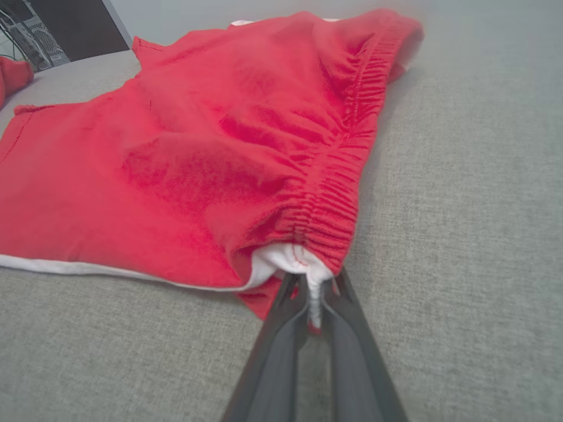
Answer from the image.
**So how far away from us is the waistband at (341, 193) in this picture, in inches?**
4.3 inches

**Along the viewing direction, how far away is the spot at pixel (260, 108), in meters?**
0.152 meters

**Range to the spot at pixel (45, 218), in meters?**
0.165 meters

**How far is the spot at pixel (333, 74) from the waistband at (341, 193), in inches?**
3.5 inches

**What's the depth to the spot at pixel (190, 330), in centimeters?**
11.4 centimeters

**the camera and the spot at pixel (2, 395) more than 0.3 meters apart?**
nope

